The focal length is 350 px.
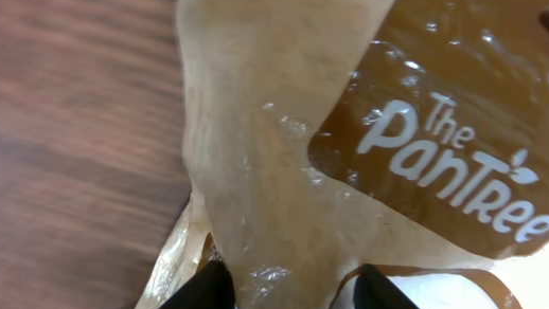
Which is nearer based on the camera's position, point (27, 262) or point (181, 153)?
point (181, 153)

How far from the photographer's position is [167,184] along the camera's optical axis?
0.387 feet

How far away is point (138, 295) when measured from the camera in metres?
0.135

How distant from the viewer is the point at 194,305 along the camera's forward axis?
0.229ft

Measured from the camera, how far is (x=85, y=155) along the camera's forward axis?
0.120 m

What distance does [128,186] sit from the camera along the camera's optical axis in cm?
12.1

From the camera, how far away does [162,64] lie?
0.106m

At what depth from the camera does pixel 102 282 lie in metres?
0.136

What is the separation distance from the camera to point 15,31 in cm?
11.0

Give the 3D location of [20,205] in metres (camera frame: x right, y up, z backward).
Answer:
(-0.093, -0.019, -0.130)

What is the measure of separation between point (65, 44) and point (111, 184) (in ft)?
0.153

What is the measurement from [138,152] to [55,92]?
0.032 meters

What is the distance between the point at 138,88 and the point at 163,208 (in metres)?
0.042

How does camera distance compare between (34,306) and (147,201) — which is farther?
(34,306)

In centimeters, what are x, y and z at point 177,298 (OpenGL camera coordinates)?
(-2.0, -3.0, -7.1)

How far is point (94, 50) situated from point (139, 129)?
27 millimetres

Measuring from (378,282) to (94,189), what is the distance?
9.9 cm

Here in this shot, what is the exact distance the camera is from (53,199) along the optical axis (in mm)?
127

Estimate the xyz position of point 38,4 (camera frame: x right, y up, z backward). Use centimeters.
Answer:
(-7.0, 4.5, -10.6)

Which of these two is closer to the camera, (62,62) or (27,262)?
(62,62)

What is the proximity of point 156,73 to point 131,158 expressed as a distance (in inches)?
1.19
